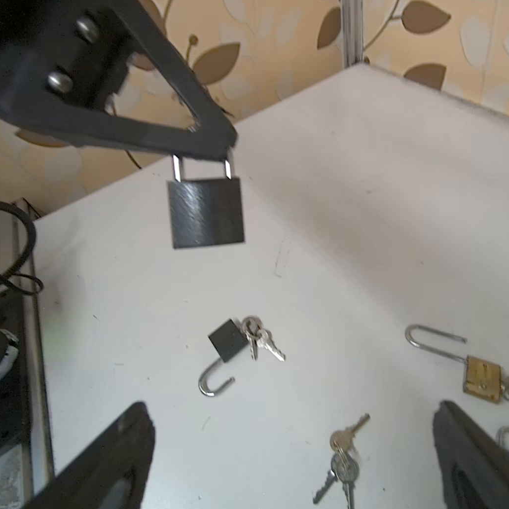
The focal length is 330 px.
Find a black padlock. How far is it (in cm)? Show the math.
Position in the image: (205, 211)
Endpoints: (168, 203), (242, 197)
Apparent size = sqrt((242 - 168)**2 + (203 - 197)**2) = 74 px
Actual size ~ 3.1 cm
Distance = focal length * actual size / apparent size = 330 * 3.1 / 74 = 13.8 cm
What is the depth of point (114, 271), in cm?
43.3
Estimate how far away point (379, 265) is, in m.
0.379
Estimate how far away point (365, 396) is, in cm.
29.0
